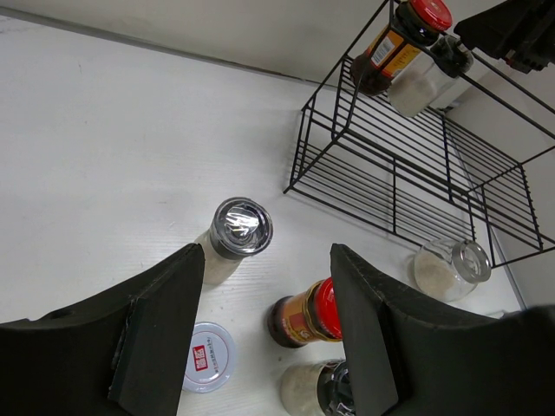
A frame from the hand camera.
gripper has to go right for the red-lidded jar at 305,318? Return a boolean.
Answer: true
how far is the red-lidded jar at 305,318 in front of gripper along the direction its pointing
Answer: ~0.054 meters
